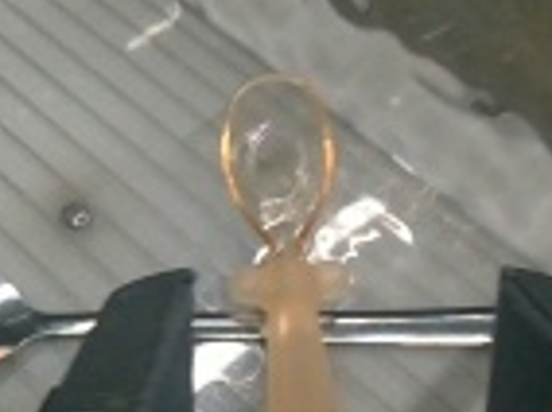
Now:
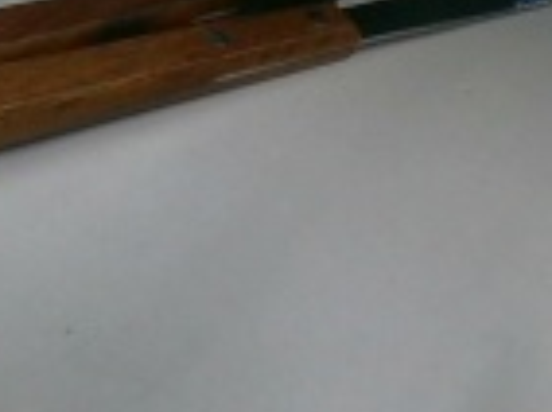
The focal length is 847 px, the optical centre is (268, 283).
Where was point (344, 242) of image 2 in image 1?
out of view
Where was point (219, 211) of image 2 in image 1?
out of view
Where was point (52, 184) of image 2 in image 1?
out of view
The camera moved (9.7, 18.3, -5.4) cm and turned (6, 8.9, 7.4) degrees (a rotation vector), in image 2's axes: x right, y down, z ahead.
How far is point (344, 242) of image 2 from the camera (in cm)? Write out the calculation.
In image 1: out of view, so can't triangulate
Depth by eye ≈ 17.2 cm
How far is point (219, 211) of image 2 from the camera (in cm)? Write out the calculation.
In image 1: out of view, so can't triangulate
Depth by eye ≈ 17.2 cm
